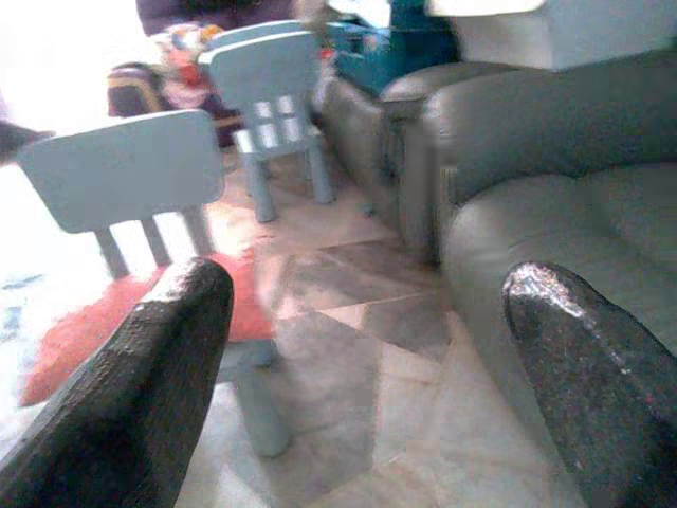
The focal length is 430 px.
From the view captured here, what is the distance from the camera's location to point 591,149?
82.8 cm

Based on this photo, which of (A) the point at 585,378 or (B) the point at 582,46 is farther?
(B) the point at 582,46

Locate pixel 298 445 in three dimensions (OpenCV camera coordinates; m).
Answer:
(-0.090, 0.401, 0.899)

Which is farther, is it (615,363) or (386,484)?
(386,484)

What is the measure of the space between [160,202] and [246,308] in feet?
0.99

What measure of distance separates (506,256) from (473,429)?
395 millimetres

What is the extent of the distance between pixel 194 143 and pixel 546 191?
68.6 centimetres

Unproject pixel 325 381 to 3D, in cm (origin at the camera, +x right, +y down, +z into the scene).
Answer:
(-4.0, 30.3, 101.9)

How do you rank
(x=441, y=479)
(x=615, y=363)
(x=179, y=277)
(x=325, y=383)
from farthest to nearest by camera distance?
1. (x=325, y=383)
2. (x=441, y=479)
3. (x=179, y=277)
4. (x=615, y=363)

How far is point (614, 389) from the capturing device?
0.06 m

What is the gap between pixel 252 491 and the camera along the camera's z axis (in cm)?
83.6

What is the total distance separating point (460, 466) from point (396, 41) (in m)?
0.98

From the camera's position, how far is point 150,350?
0.06 meters

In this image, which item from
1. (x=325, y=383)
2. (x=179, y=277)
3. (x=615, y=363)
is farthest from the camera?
(x=325, y=383)

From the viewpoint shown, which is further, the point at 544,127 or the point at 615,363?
the point at 544,127

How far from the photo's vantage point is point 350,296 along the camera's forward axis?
4.098 feet

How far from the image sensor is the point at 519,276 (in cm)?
9.4

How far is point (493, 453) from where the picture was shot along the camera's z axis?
0.84 m

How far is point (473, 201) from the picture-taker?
818 mm

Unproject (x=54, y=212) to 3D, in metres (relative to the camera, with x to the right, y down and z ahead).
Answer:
(-0.569, -0.081, 0.849)

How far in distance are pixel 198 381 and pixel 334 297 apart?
1182 millimetres

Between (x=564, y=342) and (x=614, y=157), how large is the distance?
929mm

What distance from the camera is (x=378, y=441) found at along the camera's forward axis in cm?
88.3
